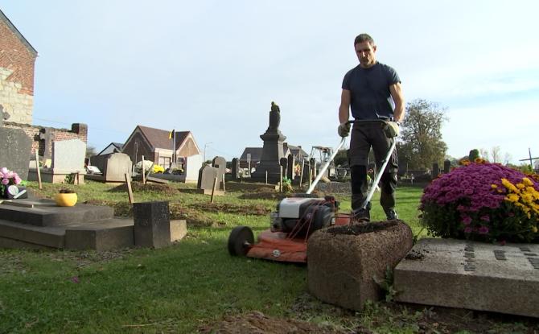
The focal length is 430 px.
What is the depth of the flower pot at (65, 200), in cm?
645.7
